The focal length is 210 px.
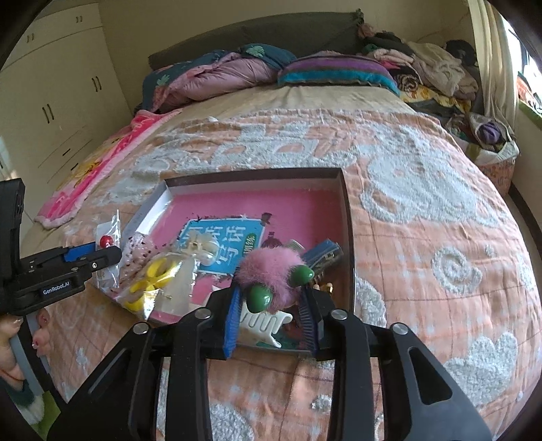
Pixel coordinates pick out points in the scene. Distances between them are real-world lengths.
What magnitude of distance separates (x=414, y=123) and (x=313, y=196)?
1.420 feet

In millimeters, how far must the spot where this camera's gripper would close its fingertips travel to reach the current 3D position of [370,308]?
109

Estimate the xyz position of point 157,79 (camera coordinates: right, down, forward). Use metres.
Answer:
(-0.714, -0.914, 0.952)

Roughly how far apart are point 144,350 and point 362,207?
0.27m

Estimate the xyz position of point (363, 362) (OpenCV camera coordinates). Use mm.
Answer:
(28, 42, 47)

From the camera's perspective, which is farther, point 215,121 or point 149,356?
point 215,121

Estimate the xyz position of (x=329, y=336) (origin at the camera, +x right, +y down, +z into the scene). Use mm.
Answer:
(23, 42, 67)

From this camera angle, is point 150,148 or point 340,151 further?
point 150,148

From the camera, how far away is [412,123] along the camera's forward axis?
1.384ft

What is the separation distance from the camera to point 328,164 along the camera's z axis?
1.121 ft

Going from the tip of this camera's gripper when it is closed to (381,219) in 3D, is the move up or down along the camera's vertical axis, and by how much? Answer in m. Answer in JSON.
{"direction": "up", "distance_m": 0.040}

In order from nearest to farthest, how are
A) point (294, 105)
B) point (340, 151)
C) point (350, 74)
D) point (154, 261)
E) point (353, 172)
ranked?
point (154, 261)
point (353, 172)
point (340, 151)
point (294, 105)
point (350, 74)

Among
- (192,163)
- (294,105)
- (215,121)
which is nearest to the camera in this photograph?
(192,163)

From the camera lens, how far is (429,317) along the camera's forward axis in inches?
5.53

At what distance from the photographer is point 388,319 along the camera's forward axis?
0.503ft

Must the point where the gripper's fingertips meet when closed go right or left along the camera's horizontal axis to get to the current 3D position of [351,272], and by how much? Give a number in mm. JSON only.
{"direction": "right", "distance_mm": 67}

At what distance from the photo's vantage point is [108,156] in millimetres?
663

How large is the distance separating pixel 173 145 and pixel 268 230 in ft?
1.55

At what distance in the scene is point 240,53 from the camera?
95.9cm

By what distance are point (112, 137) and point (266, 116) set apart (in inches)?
54.27

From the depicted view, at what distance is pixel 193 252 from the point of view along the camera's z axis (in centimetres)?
21.8

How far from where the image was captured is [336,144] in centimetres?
39.3

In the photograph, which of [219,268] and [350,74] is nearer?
[219,268]

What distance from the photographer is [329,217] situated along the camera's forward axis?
0.25 metres

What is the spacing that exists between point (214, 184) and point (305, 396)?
1.016 feet

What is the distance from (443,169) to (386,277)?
28.2 centimetres

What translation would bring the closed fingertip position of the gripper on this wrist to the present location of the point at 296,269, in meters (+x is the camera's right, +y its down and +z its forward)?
(0.013, -0.013, -0.027)
